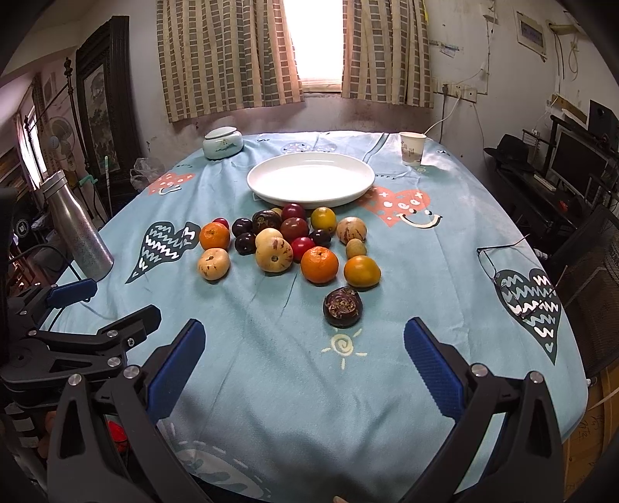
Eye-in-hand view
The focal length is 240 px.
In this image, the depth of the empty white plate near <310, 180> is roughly 489 millimetres.
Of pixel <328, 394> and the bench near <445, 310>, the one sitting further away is the bench near <445, 310>.
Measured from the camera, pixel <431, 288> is 257 millimetres away.
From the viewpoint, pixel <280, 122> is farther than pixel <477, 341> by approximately 1022 millimetres.
